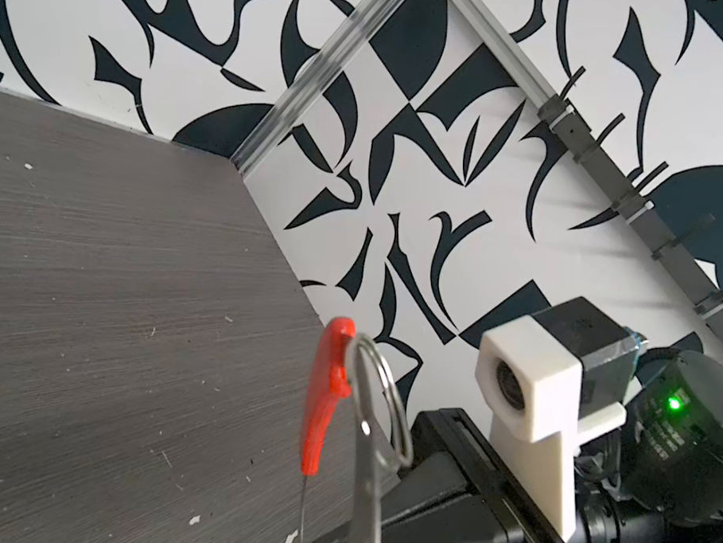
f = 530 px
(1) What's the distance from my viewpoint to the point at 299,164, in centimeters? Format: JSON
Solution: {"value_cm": 96.0}
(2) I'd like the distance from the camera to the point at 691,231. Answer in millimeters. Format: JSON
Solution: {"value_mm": 674}
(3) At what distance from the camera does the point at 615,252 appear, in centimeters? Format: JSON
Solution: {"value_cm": 71.9}
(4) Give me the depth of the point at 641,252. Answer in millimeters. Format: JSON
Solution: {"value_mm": 706}
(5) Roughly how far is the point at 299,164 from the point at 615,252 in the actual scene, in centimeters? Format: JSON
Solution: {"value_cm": 53.0}
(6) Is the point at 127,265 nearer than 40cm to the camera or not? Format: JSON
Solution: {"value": false}
